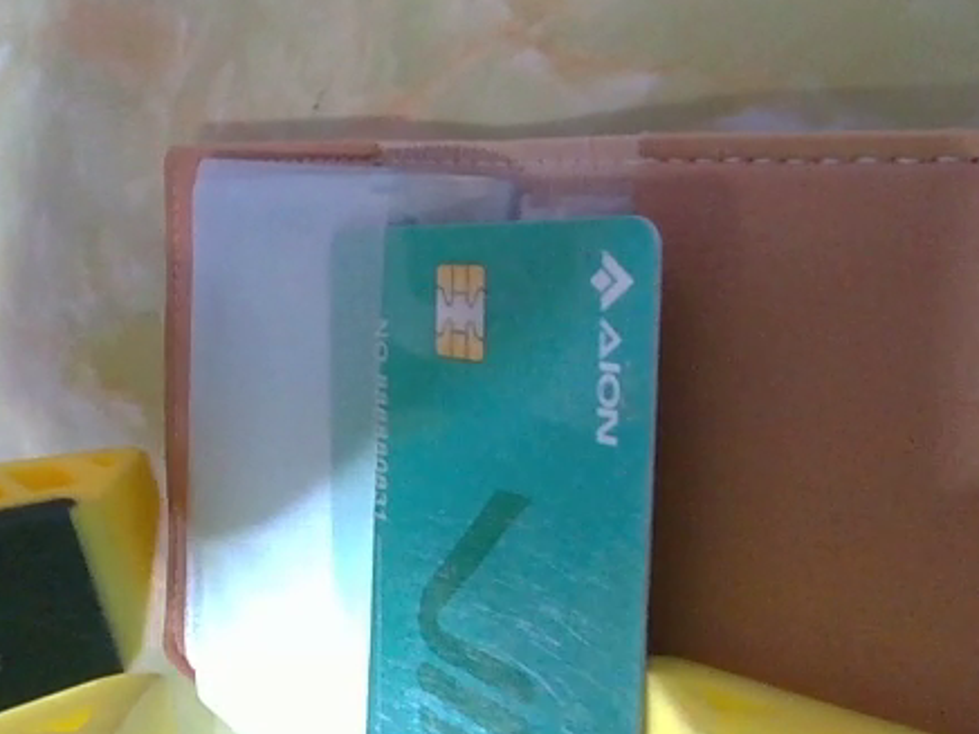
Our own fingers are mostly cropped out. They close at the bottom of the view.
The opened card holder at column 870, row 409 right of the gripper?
Yes
